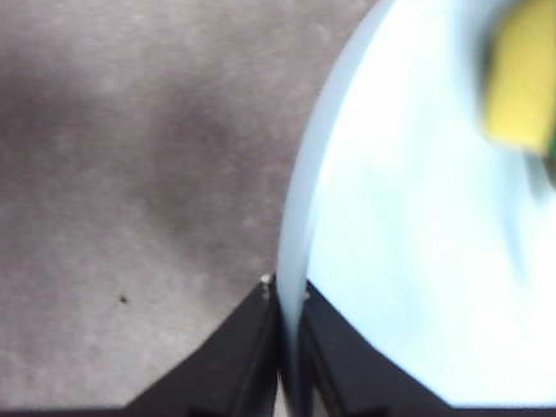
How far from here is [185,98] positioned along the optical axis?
0.891 ft

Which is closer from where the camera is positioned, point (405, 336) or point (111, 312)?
point (405, 336)

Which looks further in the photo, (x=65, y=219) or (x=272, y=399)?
(x=65, y=219)

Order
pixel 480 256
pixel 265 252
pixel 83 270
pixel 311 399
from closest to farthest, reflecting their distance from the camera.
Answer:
pixel 311 399 → pixel 480 256 → pixel 83 270 → pixel 265 252

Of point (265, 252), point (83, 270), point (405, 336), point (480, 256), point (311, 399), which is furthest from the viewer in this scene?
point (265, 252)

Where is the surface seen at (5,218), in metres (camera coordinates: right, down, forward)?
(-0.110, 0.004, 0.236)

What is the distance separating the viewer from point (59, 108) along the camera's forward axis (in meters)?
0.251

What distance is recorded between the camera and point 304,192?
11.9 centimetres

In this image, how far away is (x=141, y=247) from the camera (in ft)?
0.820

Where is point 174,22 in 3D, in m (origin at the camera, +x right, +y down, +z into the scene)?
(-0.049, -0.090, 0.274)

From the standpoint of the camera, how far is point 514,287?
8.13 inches

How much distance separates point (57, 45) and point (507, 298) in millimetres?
212

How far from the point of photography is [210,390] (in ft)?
0.277

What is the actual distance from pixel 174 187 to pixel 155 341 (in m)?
0.067

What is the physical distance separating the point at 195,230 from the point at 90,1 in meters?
0.115

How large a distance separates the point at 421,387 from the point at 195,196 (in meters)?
0.192

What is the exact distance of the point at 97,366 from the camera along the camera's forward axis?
234mm

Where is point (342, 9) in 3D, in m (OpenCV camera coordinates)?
(0.036, -0.110, 0.313)

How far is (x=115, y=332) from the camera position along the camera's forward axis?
239 mm

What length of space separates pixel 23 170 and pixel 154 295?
0.075 m

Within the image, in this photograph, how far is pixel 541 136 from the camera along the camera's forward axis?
19.7 centimetres

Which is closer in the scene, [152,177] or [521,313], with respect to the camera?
[521,313]
